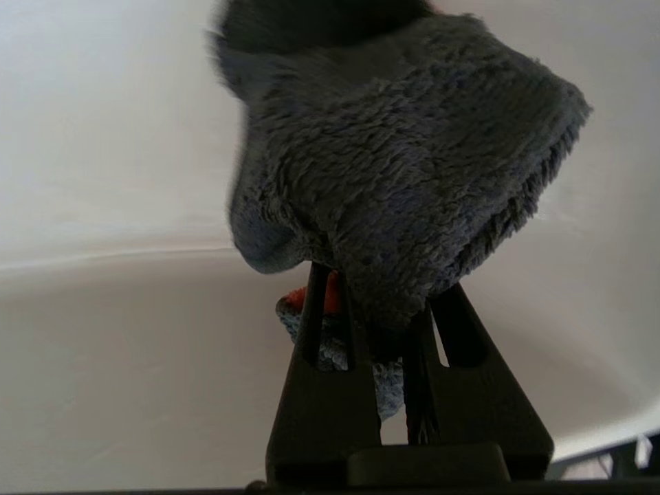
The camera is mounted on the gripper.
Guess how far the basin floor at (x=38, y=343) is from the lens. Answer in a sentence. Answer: The basin floor at (x=38, y=343) sits about 8.5 inches away.
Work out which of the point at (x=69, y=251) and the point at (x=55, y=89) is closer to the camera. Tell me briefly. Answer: Looks like the point at (x=55, y=89).
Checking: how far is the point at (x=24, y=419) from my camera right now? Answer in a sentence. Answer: I'd estimate 7.8 inches.
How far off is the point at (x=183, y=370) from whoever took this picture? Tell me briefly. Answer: 8.7 inches, roughly.
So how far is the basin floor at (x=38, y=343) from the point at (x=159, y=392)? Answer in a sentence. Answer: I get 2.5 inches.
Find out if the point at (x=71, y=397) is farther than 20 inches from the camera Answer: no
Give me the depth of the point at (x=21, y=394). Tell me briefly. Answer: Roughly 8.1 inches.
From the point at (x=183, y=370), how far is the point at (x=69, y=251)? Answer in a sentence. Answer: That's roughly 3.1 inches.
